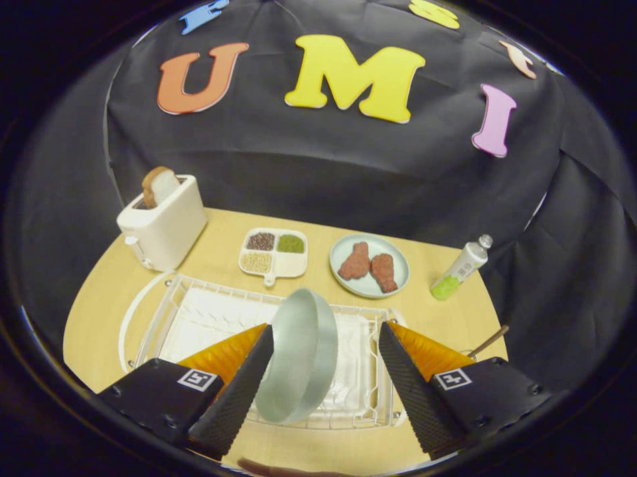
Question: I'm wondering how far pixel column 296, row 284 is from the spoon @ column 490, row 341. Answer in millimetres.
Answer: ~403 millimetres

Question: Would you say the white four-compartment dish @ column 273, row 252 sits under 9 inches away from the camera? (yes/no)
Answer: no

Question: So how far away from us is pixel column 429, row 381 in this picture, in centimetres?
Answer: Somewhere near 6.3 centimetres.

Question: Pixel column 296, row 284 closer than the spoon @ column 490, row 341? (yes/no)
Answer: no

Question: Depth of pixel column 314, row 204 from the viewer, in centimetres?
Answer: 68.5 centimetres or so.

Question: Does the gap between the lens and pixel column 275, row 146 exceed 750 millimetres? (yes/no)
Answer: no

